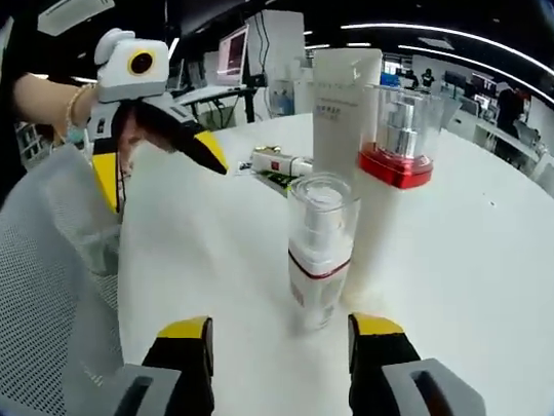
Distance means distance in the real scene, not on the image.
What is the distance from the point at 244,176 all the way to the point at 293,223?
295 millimetres

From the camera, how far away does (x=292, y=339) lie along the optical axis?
5.86 inches

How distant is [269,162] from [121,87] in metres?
0.26

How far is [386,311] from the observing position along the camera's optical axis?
0.517 ft

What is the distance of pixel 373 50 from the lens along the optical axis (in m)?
0.09

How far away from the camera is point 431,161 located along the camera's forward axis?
9.7cm

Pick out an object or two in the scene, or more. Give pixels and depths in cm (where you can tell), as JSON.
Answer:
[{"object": "tabletop", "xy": [488, 285]}, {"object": "small pump bottle", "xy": [318, 249], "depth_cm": 9.6}, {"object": "red-collared bottle", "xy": [391, 197], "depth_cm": 10.0}]

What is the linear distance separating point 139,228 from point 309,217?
295 millimetres

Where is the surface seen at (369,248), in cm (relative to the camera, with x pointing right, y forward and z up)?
(5.7, 12.3, -2.4)

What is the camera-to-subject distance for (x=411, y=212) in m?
0.27

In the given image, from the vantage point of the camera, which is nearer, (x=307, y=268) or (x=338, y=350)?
(x=307, y=268)

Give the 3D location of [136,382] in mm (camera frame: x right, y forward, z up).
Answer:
(-47, 42, -56)

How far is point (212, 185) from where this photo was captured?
0.36 m

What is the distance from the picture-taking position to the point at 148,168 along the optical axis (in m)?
0.48

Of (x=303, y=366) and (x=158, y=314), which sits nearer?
(x=303, y=366)

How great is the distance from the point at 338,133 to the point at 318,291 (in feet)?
0.34

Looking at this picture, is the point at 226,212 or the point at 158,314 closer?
the point at 158,314

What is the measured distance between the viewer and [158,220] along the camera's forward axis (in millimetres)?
294
